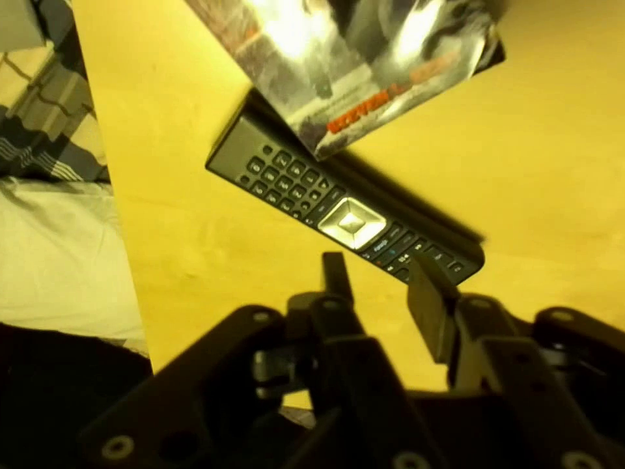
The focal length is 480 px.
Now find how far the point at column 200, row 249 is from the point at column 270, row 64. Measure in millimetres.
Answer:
175
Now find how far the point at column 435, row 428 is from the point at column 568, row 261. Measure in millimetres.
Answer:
302
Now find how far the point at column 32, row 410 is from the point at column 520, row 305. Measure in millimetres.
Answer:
2330
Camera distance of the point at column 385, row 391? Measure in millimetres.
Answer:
88
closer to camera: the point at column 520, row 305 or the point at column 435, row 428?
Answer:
point at column 435, row 428
